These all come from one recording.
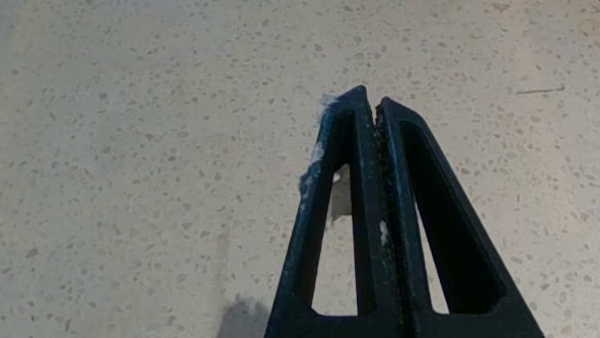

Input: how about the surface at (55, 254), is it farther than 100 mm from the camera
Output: Yes
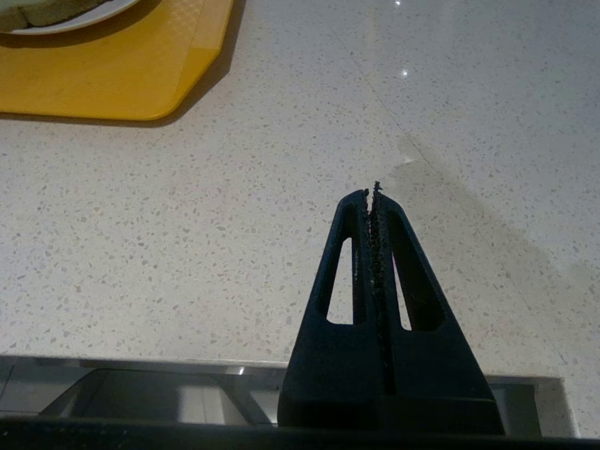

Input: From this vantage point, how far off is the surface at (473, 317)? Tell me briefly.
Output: Approximately 253 mm.
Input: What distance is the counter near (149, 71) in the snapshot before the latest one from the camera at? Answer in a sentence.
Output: The depth is 338 mm.
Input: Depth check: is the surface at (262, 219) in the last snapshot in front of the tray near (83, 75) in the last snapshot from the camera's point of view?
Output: Yes
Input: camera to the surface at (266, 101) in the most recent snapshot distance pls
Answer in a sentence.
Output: I'd estimate 337 mm.
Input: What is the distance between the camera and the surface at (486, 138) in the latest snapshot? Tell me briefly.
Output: Close to 321 mm.
